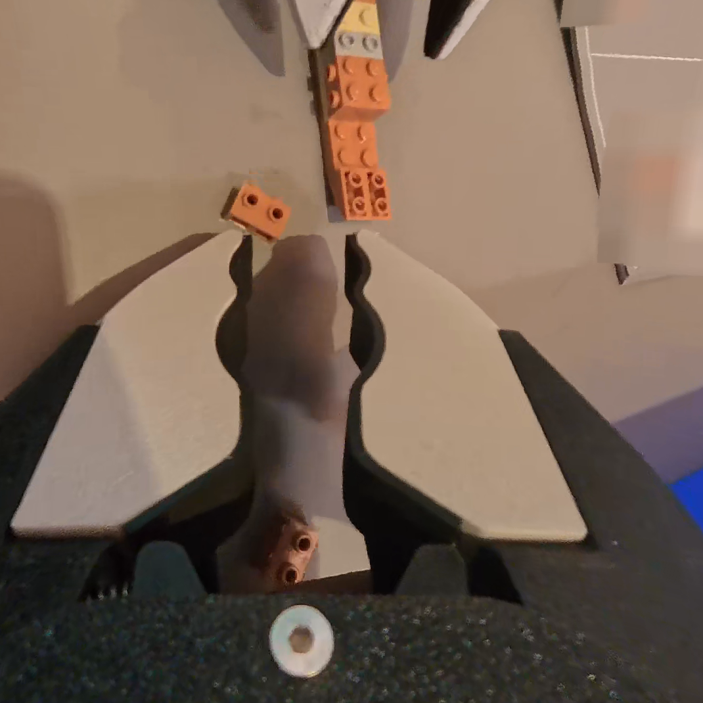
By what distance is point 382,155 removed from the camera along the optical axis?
170 millimetres

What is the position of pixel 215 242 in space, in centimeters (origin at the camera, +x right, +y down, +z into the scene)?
(-3.1, -2.6, 11.4)

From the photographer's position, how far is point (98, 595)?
0.206 ft

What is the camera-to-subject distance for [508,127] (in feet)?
0.65

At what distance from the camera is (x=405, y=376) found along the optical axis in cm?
8.8

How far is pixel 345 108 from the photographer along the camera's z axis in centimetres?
14.7

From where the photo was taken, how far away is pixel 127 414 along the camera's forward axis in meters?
0.08

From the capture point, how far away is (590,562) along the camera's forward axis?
0.222 feet

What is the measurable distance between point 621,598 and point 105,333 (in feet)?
0.27

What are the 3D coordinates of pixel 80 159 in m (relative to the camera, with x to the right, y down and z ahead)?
(-0.071, -0.051, 0.126)

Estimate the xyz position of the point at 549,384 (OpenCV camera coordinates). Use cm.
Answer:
(3.1, 0.4, 8.9)

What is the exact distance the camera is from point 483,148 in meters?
0.19

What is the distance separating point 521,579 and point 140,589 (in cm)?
4.2

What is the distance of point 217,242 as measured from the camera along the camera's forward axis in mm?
114
